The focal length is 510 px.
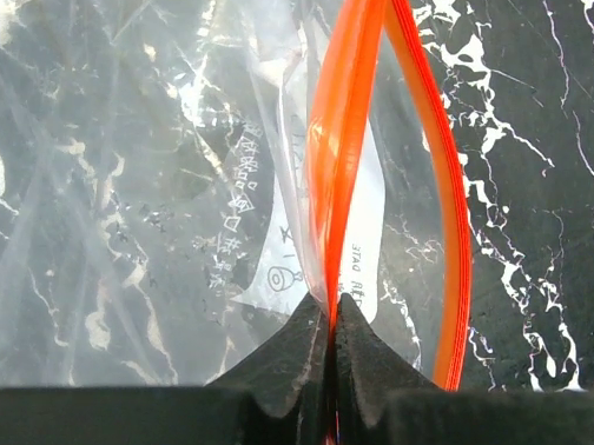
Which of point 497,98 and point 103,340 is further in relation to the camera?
point 497,98

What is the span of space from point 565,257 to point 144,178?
0.260 metres

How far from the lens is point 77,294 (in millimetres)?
269

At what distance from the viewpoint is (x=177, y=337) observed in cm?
27.9

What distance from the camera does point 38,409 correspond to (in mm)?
34

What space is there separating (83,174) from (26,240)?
1.69 inches

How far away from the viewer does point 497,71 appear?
0.302m

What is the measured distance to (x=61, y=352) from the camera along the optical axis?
270mm

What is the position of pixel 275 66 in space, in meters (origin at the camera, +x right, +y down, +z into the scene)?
(-0.011, -0.084, 0.279)

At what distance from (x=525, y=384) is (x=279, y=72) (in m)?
0.246

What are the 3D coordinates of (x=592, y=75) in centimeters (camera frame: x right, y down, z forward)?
(18.9, -9.4, 31.2)

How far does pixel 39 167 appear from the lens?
264 mm

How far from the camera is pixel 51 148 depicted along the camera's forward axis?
0.868ft

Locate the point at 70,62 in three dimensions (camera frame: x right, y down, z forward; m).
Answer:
(-0.112, -0.079, 0.264)

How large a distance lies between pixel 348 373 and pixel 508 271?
10.00 inches

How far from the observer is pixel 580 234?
1.038 ft

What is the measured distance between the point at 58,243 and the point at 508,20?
0.930ft

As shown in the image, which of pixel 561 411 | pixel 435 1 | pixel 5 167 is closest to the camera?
pixel 561 411

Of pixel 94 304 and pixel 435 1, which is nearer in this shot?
pixel 94 304

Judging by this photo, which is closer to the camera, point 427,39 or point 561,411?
point 561,411

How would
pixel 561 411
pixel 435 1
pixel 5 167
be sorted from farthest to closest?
1. pixel 435 1
2. pixel 5 167
3. pixel 561 411

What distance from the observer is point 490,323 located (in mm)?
309

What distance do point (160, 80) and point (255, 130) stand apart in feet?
0.176
